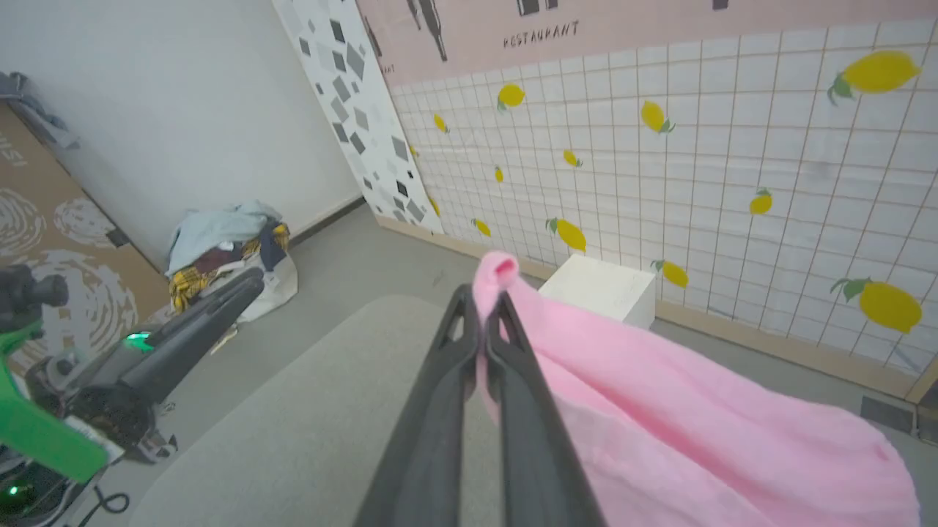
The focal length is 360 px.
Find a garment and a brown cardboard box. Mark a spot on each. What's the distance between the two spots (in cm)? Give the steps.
Garment: at (209, 228), depth ≈ 130.4 cm
Brown cardboard box: at (92, 249), depth ≈ 119.2 cm
Gap in the image plane ≈ 35.9 cm
Depth gap = 130.4 − 119.2 = 11.2 cm
Straight-line distance = √(gap in the image plane² + depth gap²) = √(35.9² + 11.2²) = 37.6 cm
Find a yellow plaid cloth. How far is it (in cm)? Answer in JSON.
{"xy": [187, 284], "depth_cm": 127.1}
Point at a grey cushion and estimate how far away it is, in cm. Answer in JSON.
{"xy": [275, 469], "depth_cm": 43.1}
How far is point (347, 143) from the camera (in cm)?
147.6
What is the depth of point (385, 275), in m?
1.429
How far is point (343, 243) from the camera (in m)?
1.786
